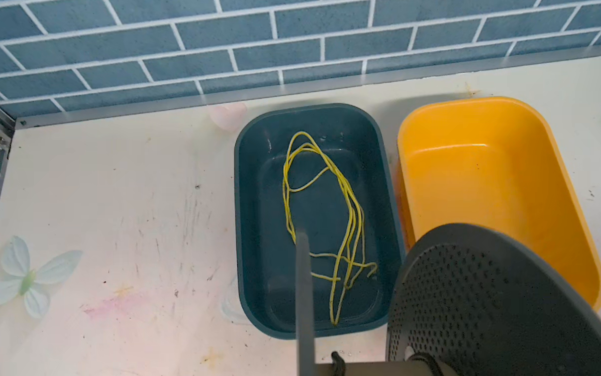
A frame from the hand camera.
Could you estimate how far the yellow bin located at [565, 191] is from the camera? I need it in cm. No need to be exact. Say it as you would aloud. Thirty-four centimetres
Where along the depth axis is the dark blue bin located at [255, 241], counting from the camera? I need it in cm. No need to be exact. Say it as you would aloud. Thirty-eight centimetres
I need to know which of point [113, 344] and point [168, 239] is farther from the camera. Point [168, 239]
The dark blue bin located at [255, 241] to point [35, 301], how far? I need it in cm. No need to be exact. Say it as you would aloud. Twenty-eight centimetres
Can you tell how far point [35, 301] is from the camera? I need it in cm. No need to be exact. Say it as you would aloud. Thirty-nine centimetres
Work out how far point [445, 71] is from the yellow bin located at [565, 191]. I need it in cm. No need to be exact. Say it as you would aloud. Twenty-five centimetres
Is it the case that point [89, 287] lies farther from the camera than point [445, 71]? Nope
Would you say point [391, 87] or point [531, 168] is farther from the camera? Point [391, 87]
